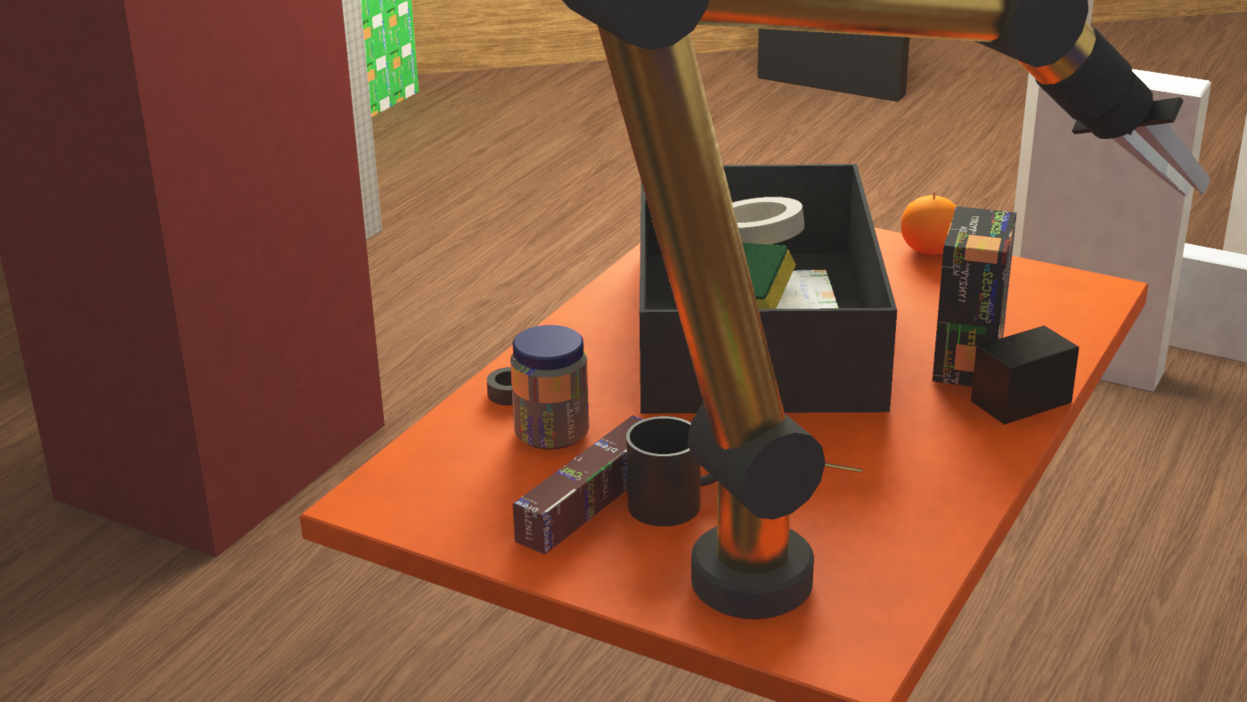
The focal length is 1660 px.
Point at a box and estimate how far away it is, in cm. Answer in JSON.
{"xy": [1024, 374], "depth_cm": 169.0}
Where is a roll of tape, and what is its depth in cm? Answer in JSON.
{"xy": [769, 219], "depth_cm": 187.3}
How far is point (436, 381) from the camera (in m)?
3.59
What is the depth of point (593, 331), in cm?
189.9
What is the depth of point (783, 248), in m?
1.82
